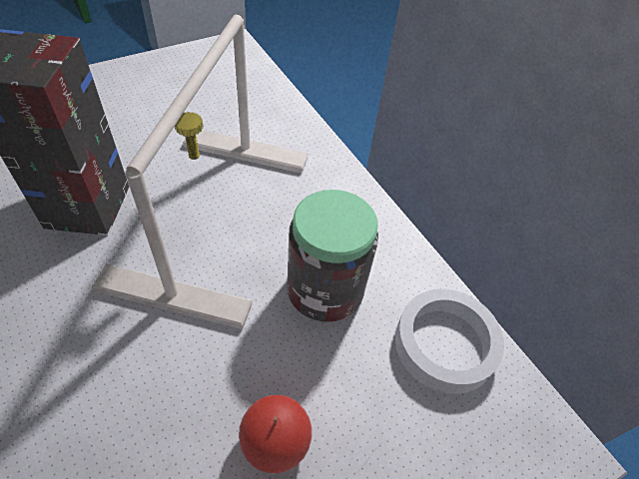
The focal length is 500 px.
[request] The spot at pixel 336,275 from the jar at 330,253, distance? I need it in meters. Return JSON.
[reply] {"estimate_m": 0.028}
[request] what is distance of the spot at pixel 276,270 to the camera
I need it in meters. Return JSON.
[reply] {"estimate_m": 0.542}
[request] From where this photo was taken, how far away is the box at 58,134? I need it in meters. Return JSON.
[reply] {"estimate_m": 0.439}
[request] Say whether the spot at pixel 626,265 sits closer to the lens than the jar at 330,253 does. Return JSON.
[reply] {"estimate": false}
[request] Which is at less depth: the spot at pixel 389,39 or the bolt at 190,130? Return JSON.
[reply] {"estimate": "bolt at 190,130"}
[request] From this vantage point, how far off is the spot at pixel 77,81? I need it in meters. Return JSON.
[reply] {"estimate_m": 0.452}
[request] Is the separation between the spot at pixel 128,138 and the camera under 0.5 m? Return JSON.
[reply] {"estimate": false}
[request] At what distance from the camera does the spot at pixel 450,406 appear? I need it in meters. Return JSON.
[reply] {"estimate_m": 0.463}
